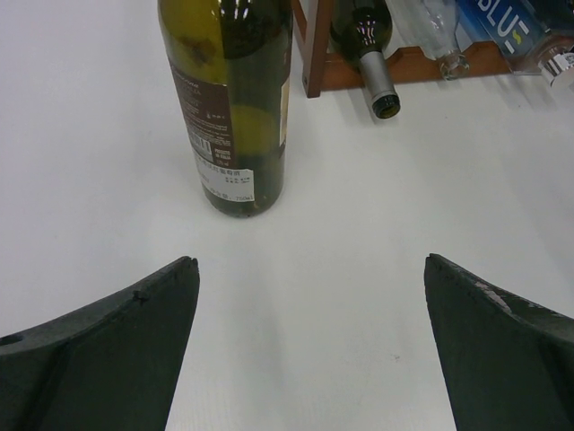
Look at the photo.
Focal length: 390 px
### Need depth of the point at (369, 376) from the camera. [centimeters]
29

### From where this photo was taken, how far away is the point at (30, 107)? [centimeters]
41

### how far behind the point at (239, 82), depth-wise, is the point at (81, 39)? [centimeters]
24

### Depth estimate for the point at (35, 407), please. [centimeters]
7

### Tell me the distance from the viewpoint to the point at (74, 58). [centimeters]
45

